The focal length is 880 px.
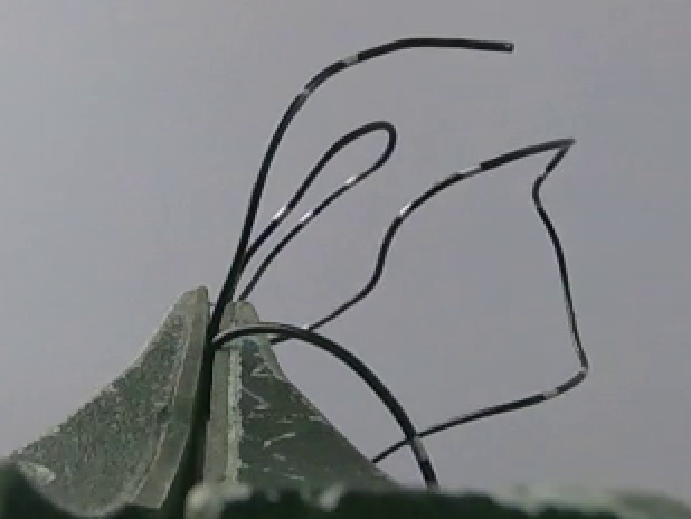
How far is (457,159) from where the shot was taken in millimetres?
712

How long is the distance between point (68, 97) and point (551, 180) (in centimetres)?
39.5

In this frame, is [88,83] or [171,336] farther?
[88,83]

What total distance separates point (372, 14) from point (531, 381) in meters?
0.32

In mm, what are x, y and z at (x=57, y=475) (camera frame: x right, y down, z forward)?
(-25, 19, 74)

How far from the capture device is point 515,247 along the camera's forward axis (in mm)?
714

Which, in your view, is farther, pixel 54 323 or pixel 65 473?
pixel 54 323

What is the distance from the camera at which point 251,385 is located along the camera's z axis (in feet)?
0.33

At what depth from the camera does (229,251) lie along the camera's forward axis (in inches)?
27.50

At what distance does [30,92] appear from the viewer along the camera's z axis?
68.4 cm

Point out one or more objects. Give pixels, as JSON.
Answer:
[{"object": "black cable", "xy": [316, 168]}]

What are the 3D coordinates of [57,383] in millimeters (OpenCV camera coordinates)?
(-230, 99, 684)

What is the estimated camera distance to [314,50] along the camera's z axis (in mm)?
703

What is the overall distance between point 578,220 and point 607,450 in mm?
183

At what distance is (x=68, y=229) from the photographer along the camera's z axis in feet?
2.25

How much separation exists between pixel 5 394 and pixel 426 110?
40.6cm

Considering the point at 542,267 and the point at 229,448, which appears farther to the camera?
the point at 542,267

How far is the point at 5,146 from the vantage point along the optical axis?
683mm
